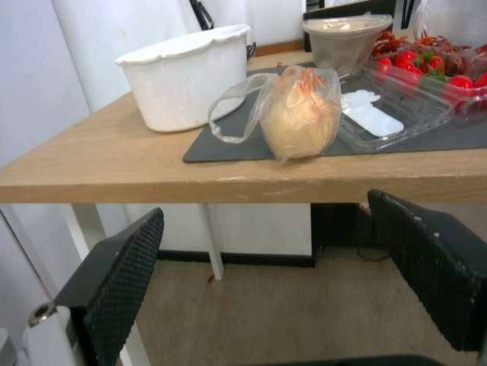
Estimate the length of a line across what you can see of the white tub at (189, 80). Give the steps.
True span ≈ 18.5 cm
Opposite edges: (135, 98), (246, 63)
Span in the image = √((246 − 135)² + (98 − 63)²) = 116 px
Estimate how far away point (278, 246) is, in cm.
108.7
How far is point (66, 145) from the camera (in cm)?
45.4
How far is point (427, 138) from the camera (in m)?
0.24
